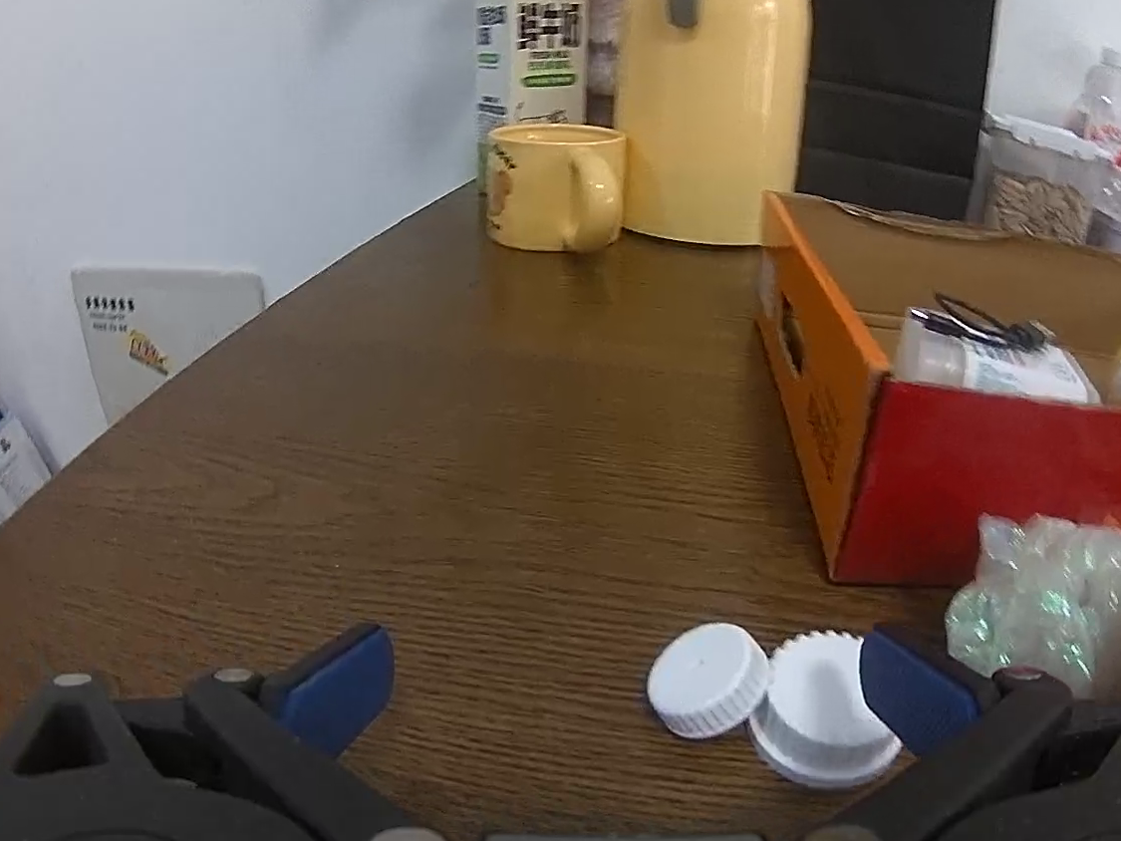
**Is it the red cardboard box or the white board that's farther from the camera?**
The white board

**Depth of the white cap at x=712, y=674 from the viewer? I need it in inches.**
6.7 inches

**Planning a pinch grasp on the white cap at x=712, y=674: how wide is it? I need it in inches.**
1.2 inches

